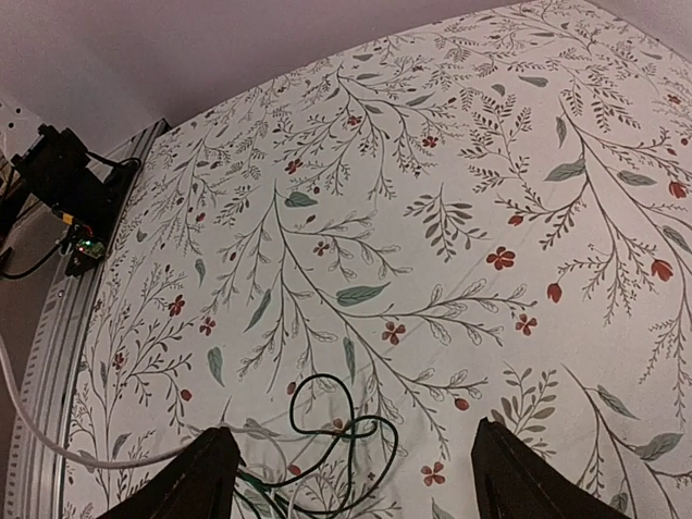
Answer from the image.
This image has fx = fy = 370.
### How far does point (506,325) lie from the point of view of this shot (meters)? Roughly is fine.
0.19 m

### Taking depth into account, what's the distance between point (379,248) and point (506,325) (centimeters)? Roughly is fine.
10 cm

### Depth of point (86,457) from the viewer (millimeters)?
227 mm

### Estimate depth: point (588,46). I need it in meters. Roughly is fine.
0.31 m

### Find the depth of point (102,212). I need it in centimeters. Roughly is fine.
41 cm

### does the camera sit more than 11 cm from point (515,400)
Yes

